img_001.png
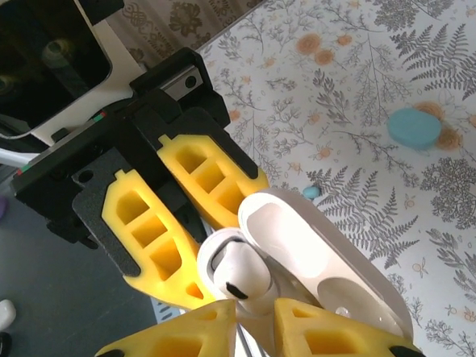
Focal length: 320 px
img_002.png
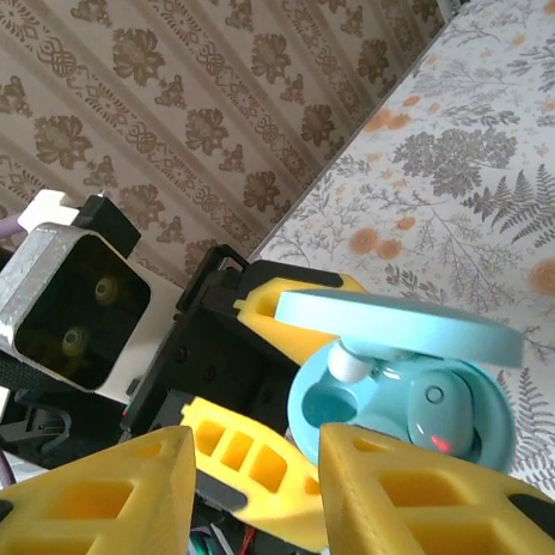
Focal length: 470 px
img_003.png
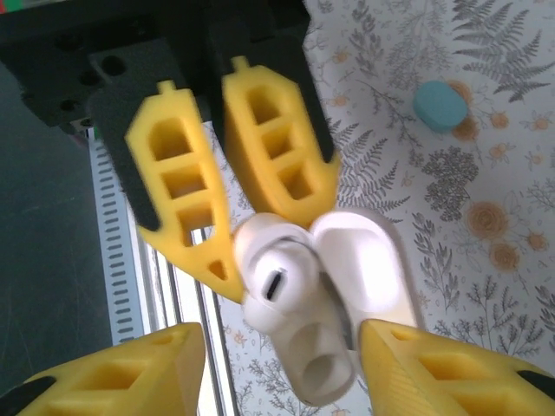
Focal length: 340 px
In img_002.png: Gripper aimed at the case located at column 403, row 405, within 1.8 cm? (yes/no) no
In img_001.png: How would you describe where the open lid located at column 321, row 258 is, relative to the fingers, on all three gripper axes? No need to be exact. right 2 cm, up 2 cm, back 0 cm
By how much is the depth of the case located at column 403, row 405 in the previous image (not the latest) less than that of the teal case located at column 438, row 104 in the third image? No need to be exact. 25 cm
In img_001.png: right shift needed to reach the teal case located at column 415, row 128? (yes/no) yes
